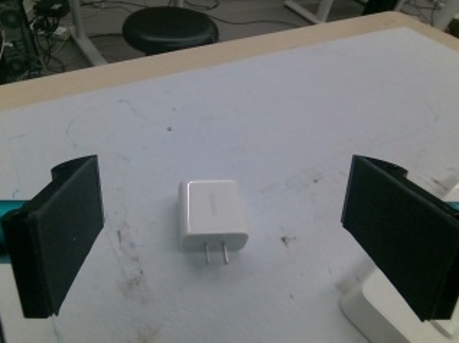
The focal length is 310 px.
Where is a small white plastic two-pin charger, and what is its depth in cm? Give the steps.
Position in the image: (212, 214)
Edge pixels: (213, 180), (213, 247)
Size in the image = 247 - 180 = 67 px
Physical size ≈ 5.0 cm
Distance from the camera = focal length × physical size / size in the image = 310 × 5.0 / 67 = 23.1 cm
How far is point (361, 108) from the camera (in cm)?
37.6
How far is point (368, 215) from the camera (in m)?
0.092
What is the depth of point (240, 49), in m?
0.450
